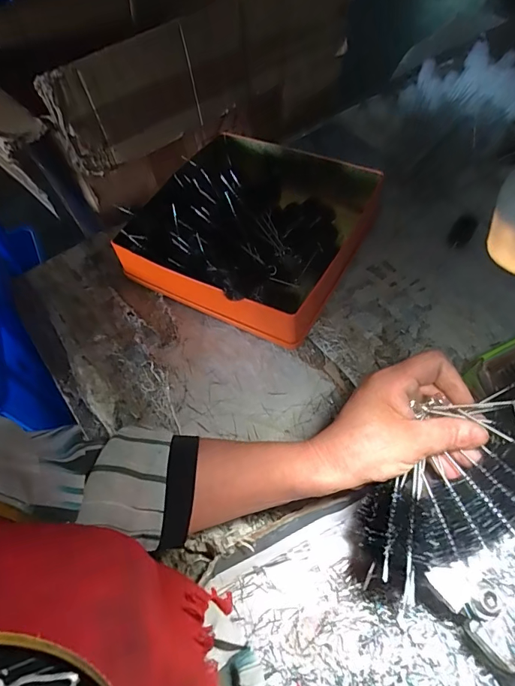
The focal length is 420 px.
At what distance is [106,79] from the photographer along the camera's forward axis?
1.508 feet

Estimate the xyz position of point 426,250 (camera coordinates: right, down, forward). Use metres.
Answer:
(0.220, -0.121, 0.548)

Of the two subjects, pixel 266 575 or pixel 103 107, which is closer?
pixel 266 575

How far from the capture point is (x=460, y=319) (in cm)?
47.8

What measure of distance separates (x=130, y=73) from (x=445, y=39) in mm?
757

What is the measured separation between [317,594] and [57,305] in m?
0.449

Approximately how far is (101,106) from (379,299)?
421 mm

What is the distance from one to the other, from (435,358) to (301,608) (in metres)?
0.230

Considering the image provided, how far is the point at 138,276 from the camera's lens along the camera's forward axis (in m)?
0.522

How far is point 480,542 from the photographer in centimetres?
29.0

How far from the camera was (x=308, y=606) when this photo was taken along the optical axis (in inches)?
13.49

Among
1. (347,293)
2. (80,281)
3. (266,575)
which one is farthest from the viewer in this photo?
(80,281)

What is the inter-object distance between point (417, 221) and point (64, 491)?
1.725 ft

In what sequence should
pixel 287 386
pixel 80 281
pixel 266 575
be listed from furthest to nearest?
pixel 80 281 > pixel 287 386 > pixel 266 575

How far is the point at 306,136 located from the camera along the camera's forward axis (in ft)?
2.309

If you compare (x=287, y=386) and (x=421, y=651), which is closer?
(x=421, y=651)

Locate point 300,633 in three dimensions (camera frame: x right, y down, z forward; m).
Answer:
(0.034, 0.231, 0.334)

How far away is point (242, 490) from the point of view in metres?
0.291

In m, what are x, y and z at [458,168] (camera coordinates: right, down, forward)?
(0.280, -0.244, 0.586)

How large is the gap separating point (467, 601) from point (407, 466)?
0.099 m

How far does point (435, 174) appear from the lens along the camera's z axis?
58.8 cm

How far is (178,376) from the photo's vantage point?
1.539ft

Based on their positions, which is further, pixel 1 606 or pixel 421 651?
pixel 421 651
